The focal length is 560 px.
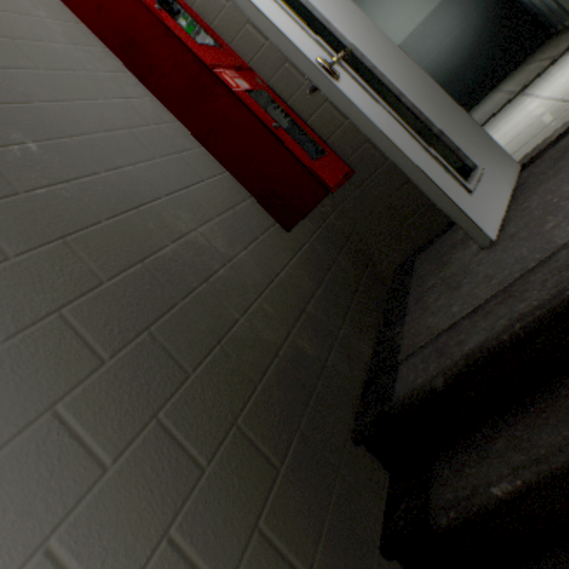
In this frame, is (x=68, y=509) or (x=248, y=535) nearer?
(x=68, y=509)

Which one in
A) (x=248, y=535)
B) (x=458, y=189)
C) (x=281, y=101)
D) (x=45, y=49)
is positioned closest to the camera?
(x=248, y=535)

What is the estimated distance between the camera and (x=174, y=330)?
1.52m

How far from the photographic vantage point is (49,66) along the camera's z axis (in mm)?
1984

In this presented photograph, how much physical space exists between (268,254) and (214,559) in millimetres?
1338

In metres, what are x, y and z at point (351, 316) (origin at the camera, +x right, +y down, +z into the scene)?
(0.27, 0.13, 2.49)

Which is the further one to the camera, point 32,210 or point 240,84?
point 240,84

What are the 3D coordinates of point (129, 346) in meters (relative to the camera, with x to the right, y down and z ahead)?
(-0.39, 0.15, 1.35)

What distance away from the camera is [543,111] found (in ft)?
13.0

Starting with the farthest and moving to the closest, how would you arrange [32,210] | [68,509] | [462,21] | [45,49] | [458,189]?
[462,21]
[458,189]
[45,49]
[32,210]
[68,509]

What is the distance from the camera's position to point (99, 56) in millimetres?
2393

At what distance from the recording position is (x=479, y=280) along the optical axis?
83.3 inches

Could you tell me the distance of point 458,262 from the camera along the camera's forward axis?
2.51 m

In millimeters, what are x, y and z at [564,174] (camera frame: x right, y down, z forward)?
(1109, -454, 2390)

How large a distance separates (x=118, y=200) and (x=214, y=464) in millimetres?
893

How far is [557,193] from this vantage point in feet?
7.40

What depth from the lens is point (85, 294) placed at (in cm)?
135

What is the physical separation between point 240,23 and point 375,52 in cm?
95

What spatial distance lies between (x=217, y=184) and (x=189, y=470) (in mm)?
1435

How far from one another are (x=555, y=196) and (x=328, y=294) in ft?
3.08

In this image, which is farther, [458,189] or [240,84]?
[240,84]

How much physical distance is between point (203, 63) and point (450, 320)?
151 cm

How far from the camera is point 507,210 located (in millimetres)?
2603
